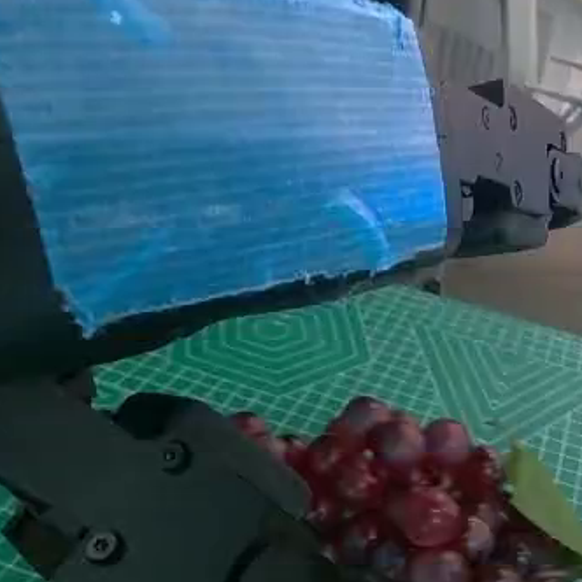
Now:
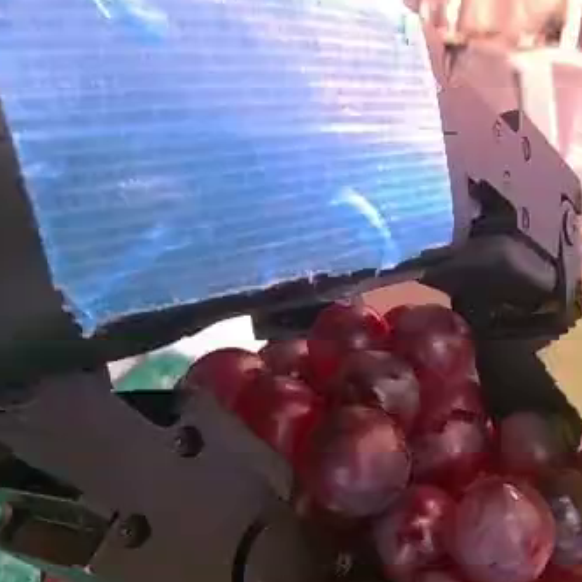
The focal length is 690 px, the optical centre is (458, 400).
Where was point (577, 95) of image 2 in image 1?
[558, 13]
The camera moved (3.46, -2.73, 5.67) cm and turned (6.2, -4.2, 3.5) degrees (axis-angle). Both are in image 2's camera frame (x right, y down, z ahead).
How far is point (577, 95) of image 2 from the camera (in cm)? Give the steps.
Same point in image 1: (558, 13)
Lens distortion: small
Corrected for the turn = (558, 13) rotated by (-6.2, 4.2, -3.5) degrees = (583, 95)
Disparity in x = 583 − 577 = 6 px, too small to triangulate
Depth by eye ≈ 291.0 cm
